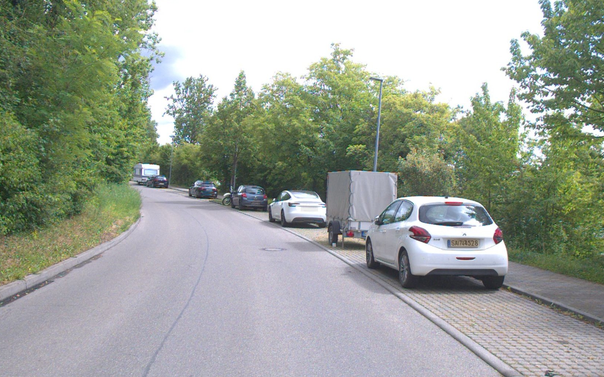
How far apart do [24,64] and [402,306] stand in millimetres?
10770

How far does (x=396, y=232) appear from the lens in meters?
10.4

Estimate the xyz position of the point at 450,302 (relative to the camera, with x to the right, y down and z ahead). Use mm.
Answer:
(2105, 1545, 8375)

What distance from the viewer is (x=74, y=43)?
43.3ft

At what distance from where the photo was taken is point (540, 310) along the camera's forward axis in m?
8.06

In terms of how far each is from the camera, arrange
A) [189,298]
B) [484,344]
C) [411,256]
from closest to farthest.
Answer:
1. [484,344]
2. [189,298]
3. [411,256]

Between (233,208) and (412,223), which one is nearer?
(412,223)

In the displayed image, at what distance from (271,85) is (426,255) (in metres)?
30.8

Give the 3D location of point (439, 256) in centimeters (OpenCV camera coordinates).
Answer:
(217, 101, 927)

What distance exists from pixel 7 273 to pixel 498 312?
288 inches

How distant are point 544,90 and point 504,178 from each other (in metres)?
4.47

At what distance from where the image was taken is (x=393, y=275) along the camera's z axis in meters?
11.2

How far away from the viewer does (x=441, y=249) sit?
30.3 feet

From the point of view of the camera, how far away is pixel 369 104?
3126 cm

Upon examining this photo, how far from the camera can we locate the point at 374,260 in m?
12.2

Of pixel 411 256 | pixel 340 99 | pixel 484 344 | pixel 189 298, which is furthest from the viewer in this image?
pixel 340 99

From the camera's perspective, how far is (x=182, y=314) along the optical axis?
7647 mm

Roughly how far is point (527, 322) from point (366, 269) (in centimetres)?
511

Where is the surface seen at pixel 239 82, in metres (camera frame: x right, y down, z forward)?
(-4.66, -7.63, 44.81)

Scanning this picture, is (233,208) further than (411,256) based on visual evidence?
Yes

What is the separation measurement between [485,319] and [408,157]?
16459 millimetres

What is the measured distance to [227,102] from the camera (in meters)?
44.5

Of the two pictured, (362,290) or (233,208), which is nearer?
(362,290)
